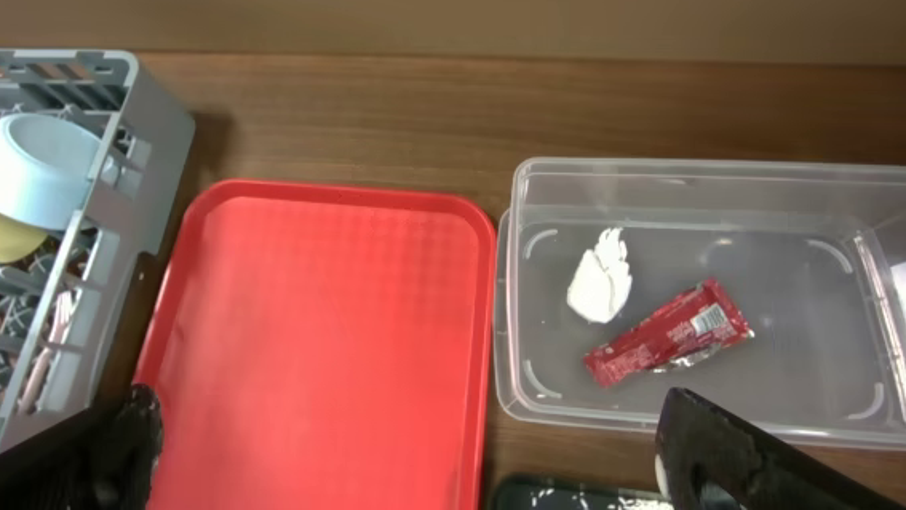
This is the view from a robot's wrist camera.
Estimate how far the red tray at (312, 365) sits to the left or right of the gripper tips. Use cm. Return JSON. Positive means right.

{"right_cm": -8.5}

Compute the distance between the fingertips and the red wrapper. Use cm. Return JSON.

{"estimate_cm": 39.8}

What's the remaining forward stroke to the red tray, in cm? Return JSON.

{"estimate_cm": 28.3}

